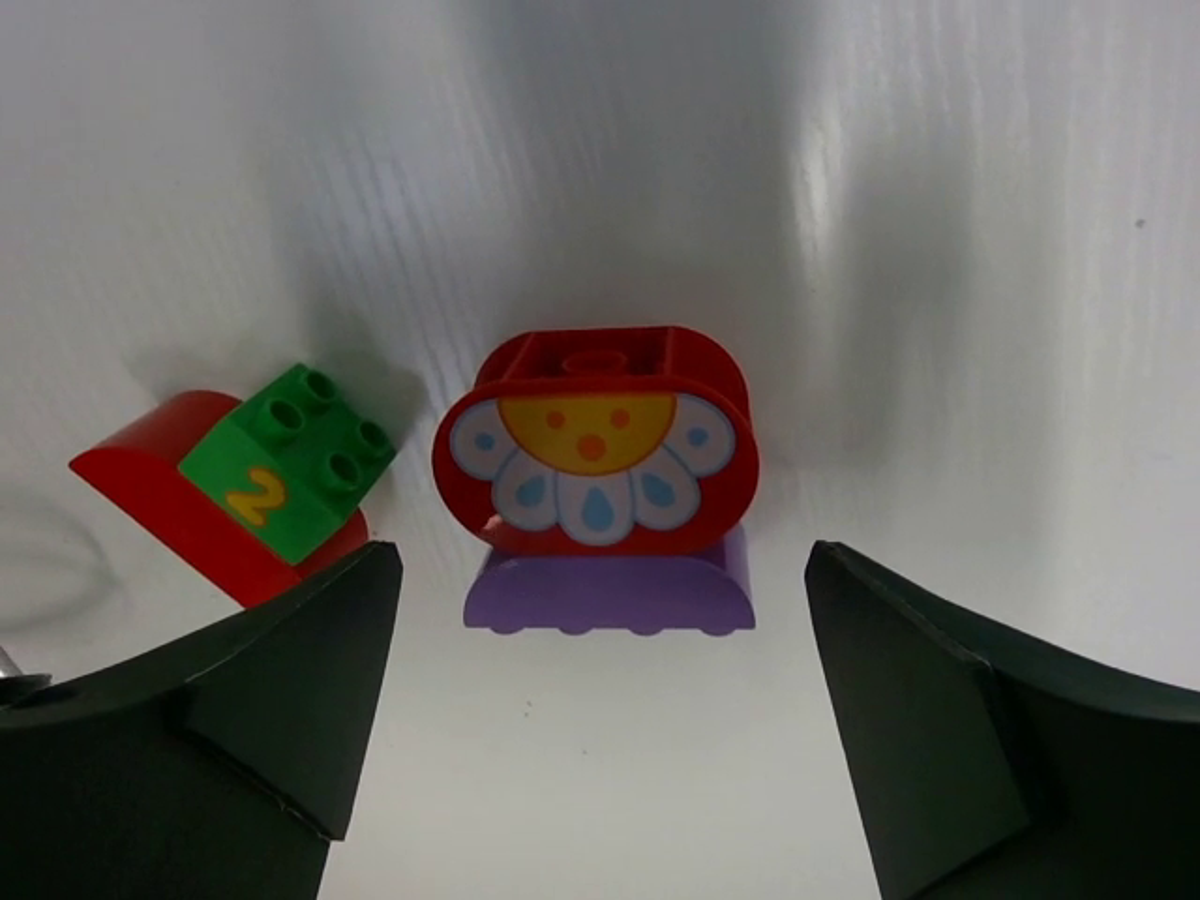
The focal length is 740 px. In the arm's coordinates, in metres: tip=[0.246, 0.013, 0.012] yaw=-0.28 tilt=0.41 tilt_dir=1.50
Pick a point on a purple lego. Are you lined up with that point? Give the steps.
Purple lego: pixel (572, 595)
Going straight down, the gripper lands at: (600, 562)
Gap right in the picture ≈ -0.006 m
Gap up in the picture ≈ -0.009 m
Picture right, in the arm's axes = (cos(yaw), sin(yaw)) = (cos(-0.28), sin(-0.28)) = (0.961, -0.276)
Picture up, in the arm's axes = (-sin(yaw), cos(yaw)) = (0.276, 0.961)
Move = gap right · picture right + gap up · picture up = -0.006 · (0.961, -0.276) + (-0.009) · (0.276, 0.961) = (-0.008, -0.007) m
Goal = tip + move = (0.246, 0.013) + (-0.008, -0.007) = (0.238, 0.006) m
Distance to move = √((-0.008)² + (-0.007)²) = 0.011 m
Lined up (within 0.02 m)? 0.011 < 0.02, so yes
